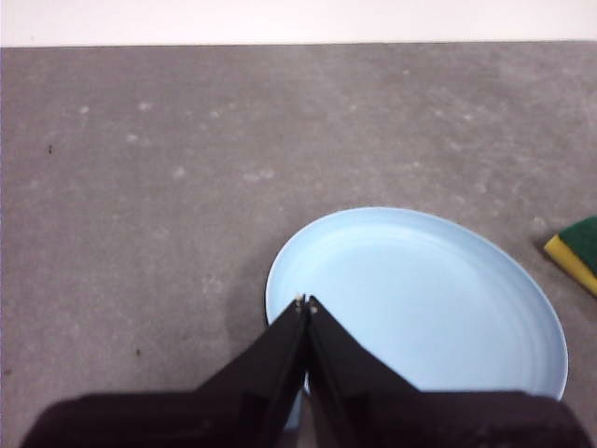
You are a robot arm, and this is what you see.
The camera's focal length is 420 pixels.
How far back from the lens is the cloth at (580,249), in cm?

It's 35.4cm away.

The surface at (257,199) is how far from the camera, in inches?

It's 15.7in away.

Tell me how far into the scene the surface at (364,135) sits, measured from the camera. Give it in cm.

About 51.5cm from the camera.

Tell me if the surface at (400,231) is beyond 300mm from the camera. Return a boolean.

true

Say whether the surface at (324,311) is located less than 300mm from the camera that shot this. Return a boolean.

true

